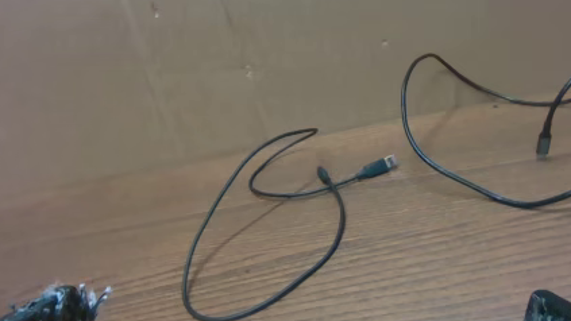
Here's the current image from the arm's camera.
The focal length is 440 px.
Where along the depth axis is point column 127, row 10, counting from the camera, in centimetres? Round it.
61 centimetres.
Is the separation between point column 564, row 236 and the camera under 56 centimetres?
Yes.
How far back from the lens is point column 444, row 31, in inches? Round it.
22 inches.
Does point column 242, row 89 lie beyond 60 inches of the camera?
No.
